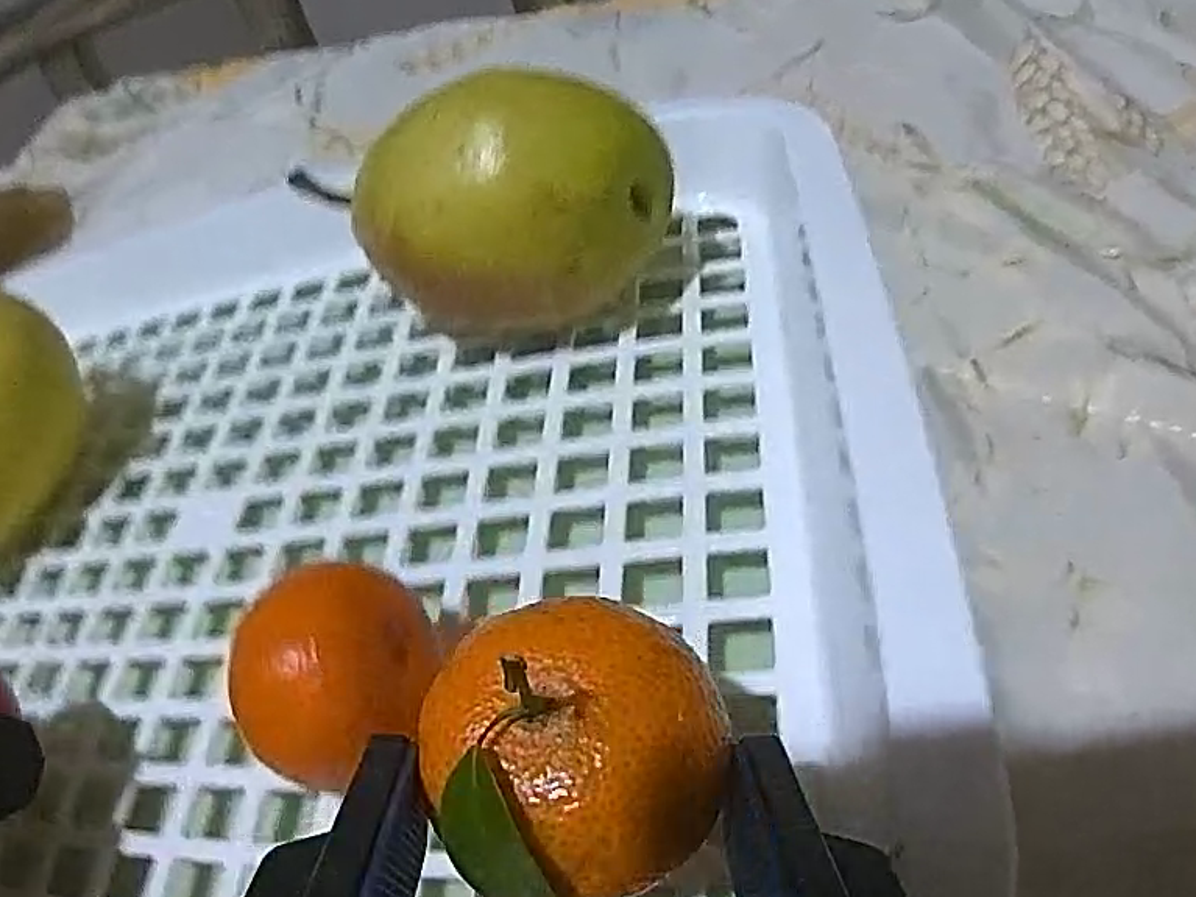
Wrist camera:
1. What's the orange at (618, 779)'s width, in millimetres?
approx. 38 millimetres
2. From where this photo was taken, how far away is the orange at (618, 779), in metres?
approx. 0.104 metres
